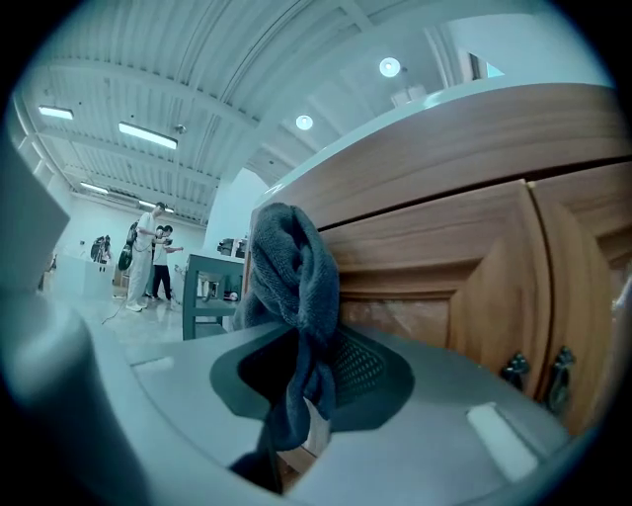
1. How far apart, point to point, are the spot at pixel (224, 271) and the spot at pixel (229, 186), in metres? Answer in JSON.
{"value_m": 2.975}
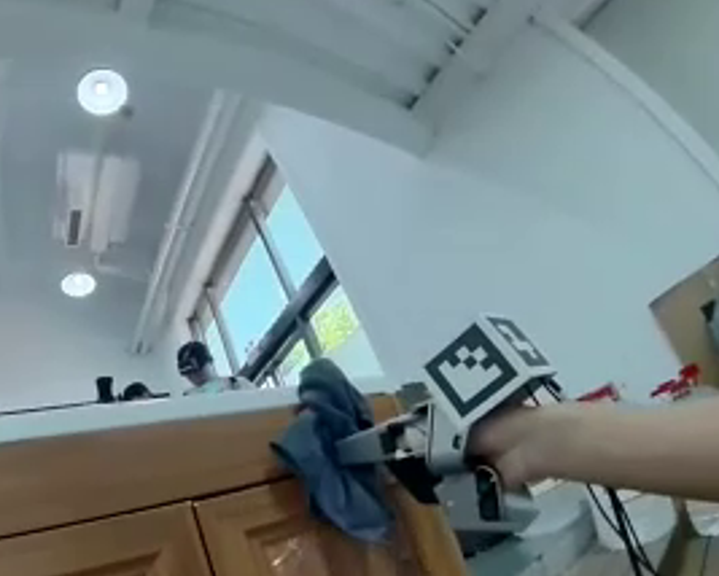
2. How far apart, point to point, are the spot at pixel (335, 531) and the spot at pixel (362, 98), in metres? Answer in JSON.
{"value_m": 2.563}
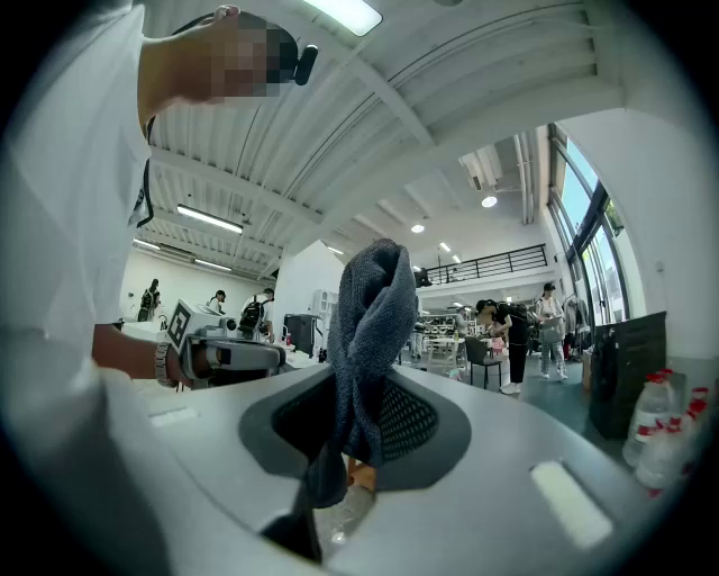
3. How far apart, point to point, are the spot at pixel (291, 250) and the spot at pixel (327, 176), in metres? Answer in JSON.
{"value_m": 2.100}
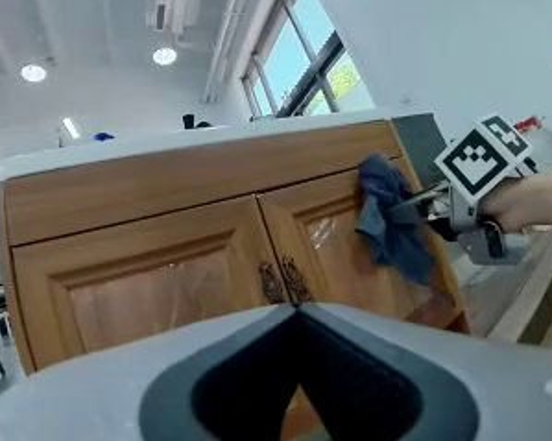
4. How far apart, point to point, are the spot at pixel (87, 120) and the spot at pixel (540, 72), in metres? Answer in JSON.
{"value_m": 7.779}
